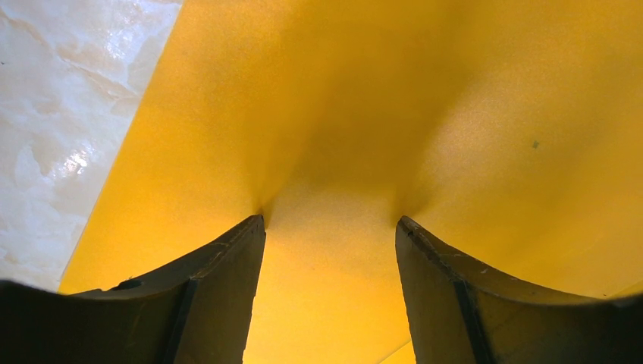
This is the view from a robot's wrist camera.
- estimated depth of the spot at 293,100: 0.118 meters
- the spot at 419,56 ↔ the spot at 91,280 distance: 0.192 meters
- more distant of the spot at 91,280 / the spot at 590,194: the spot at 91,280
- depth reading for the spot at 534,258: 0.156 meters
